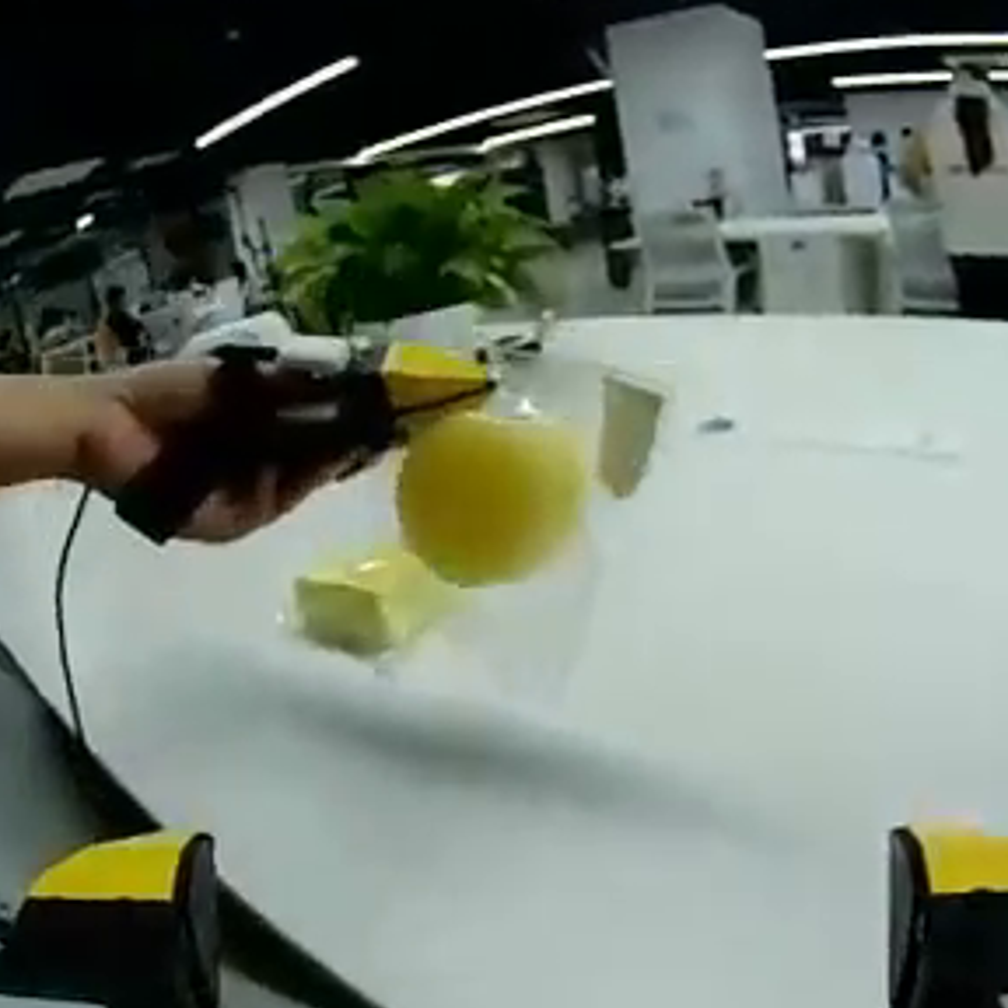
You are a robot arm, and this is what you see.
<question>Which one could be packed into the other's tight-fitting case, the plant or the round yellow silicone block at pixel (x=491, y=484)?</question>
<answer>The round yellow silicone block</answer>
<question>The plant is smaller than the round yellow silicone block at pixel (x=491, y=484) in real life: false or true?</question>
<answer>False</answer>
